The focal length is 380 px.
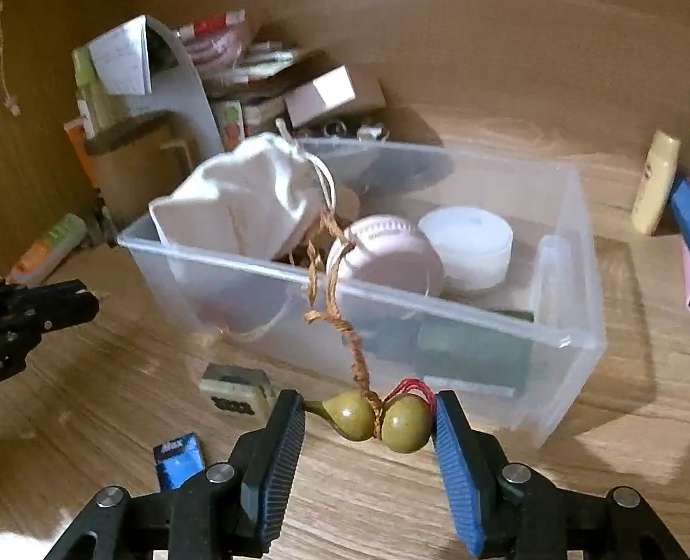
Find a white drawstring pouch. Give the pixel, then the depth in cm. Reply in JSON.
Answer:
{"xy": [248, 195], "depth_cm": 19.7}

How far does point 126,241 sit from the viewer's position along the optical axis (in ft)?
0.66

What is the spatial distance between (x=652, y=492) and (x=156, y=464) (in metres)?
0.25

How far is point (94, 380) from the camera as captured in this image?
0.21m

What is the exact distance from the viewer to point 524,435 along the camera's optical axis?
15.8cm

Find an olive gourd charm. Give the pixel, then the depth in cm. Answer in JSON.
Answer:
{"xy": [405, 423], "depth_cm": 10.5}

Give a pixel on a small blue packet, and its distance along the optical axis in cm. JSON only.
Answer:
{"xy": [178, 459], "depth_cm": 15.9}

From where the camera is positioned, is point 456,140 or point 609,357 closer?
point 609,357

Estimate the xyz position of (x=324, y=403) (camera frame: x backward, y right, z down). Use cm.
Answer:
(-11.7, -0.7, 4.0)

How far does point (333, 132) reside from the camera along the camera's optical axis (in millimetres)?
339

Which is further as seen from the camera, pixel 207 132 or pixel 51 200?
pixel 51 200

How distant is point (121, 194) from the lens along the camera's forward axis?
1.007 ft

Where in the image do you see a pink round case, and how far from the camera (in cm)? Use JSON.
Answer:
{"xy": [389, 260], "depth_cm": 18.1}

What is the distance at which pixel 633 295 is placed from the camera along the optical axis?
8.71 inches

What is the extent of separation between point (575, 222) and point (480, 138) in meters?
0.21

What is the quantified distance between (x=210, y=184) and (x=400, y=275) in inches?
4.31

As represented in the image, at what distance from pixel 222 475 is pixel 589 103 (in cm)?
39.0

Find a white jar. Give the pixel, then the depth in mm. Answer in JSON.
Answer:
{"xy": [472, 244], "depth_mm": 227}

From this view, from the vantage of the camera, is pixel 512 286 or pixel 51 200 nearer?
pixel 512 286

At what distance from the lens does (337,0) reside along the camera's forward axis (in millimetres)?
311

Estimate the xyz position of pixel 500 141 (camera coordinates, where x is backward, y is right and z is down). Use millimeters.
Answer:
(-341, 154, -142)

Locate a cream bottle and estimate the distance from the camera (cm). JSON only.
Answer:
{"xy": [655, 182], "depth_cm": 24.6}

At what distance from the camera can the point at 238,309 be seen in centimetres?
19.4
